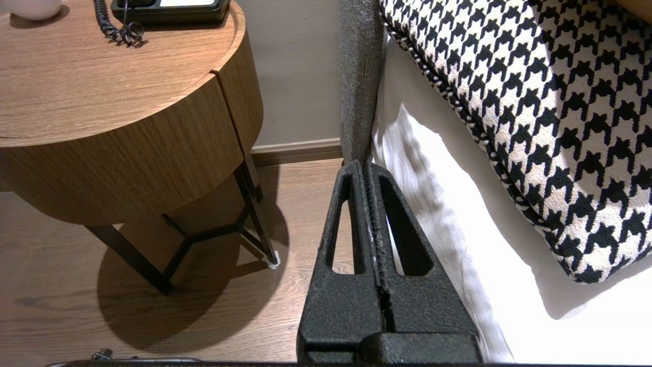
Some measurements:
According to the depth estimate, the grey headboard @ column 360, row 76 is 50 cm from the camera.
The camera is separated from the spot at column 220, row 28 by 46 cm.
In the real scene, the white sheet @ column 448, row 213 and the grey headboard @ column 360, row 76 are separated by 29 cm, point to point.
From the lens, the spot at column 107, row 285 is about 85 cm away.
